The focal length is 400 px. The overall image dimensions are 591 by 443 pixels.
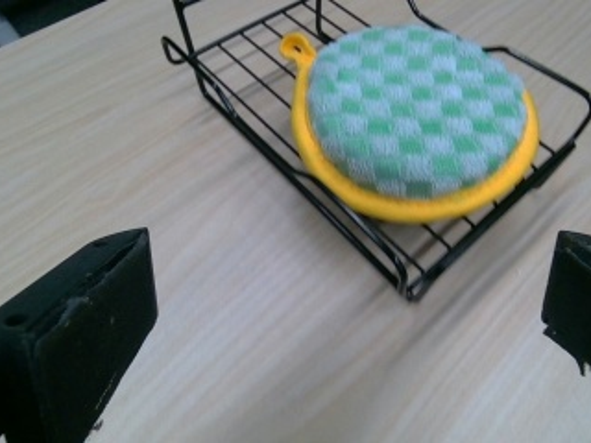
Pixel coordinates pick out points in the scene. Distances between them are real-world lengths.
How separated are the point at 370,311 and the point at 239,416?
7.8 centimetres

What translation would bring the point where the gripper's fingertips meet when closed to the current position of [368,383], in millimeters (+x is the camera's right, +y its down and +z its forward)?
(19, 67, 71)

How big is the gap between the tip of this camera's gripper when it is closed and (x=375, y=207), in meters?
0.069

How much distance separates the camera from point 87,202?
23.9 cm

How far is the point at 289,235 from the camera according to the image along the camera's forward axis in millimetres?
224

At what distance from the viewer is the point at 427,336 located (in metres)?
0.193

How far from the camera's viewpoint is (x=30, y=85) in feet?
0.952

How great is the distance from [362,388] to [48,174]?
0.725 feet

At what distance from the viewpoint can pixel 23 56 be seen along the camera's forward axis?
0.307 m

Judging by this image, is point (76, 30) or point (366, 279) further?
point (76, 30)

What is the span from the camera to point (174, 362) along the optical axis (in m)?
0.192

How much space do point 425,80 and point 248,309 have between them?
0.142 meters

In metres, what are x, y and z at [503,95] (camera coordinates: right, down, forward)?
(0.098, -0.060, 0.184)

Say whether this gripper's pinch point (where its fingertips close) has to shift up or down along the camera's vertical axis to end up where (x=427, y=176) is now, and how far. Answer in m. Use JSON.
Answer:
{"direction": "up", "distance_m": 0.027}

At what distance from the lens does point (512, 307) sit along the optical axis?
198 millimetres

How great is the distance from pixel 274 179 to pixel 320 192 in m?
0.029

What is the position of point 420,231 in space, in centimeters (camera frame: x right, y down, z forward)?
(7.0, 0.6, 22.1)

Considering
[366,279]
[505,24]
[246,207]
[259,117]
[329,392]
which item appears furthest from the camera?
[505,24]

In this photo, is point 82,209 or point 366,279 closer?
point 366,279

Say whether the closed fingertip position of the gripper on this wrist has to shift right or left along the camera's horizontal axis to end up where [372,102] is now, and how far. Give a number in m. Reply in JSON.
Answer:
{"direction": "right", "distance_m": 0.021}

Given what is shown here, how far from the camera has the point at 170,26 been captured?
1.053ft

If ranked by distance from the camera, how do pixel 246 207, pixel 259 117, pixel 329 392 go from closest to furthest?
1. pixel 329 392
2. pixel 246 207
3. pixel 259 117

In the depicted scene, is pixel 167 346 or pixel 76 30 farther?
pixel 76 30

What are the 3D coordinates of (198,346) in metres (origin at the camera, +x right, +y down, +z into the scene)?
(-0.047, 0.060, 0.195)

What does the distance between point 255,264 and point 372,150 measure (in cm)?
8.8

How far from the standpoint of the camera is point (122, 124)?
26.9 centimetres

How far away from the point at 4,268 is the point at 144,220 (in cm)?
7.5
